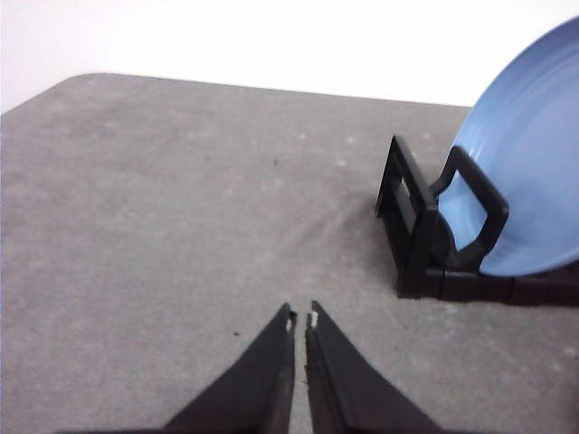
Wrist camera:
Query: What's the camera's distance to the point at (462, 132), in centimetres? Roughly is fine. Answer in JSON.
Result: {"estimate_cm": 39}
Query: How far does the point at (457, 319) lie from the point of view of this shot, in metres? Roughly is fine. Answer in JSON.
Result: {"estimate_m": 0.29}
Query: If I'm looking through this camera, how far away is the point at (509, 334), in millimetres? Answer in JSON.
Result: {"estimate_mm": 280}
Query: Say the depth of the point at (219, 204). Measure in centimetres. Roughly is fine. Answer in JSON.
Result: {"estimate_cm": 39}
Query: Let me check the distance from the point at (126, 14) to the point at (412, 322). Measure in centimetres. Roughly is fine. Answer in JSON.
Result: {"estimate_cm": 66}
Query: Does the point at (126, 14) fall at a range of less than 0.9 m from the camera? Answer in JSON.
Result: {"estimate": true}
